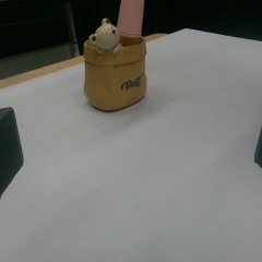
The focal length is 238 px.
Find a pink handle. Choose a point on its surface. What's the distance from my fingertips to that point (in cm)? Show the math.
Where the fingertips would meet: pixel (137, 121), depth ≈ 10.8 cm
Pink handle: pixel (130, 16), depth ≈ 27.4 cm
Forward = object depth - fingertip depth = 27.4 - 10.8 = 16.6 cm
Right of the fingertips ≈ -0.1 cm
Down from the fingertips ≈ -12.9 cm
Straight-line distance = √(forward² + right² + down²) = √(16.6² + (-0.1)² + (-12.9)²) = 21.0 cm
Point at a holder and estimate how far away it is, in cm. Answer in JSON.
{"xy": [115, 74], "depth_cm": 27.6}
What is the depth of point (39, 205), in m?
0.19
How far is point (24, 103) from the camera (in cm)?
33.8
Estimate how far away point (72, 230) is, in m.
0.17
